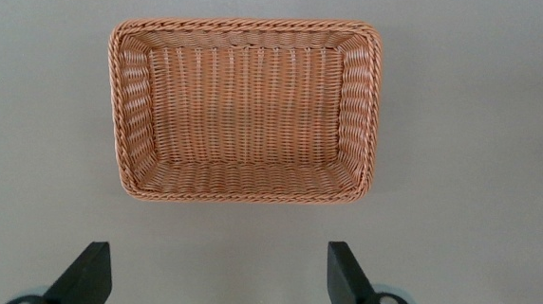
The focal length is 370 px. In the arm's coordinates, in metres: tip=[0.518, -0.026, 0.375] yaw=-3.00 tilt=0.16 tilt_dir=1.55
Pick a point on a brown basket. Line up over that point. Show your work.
Brown basket: pixel (236, 109)
Going straight down, the gripper lands at: (242, 90)
Offset right in the picture ≈ -0.009 m
Offset up in the picture ≈ -0.027 m
Picture right, in the arm's axes = (cos(yaw), sin(yaw)) = (cos(-3.00), sin(-3.00)) = (-0.990, -0.141)
Picture up, in the arm's axes = (-sin(yaw), cos(yaw)) = (0.141, -0.990)
Move = offset right × picture right + offset up × picture up = -0.009 × (-0.990, -0.141) + (-0.027) × (0.141, -0.990) = (0.005, 0.028) m
Goal = tip + move = (0.518, -0.026) + (0.005, 0.028) = (0.523, 0.002) m
Length of the move = √(0.005² + 0.028²) = 0.028 m
Lined up before the move (within 0.02 m)? 0.028 ≥ 0.02, so no
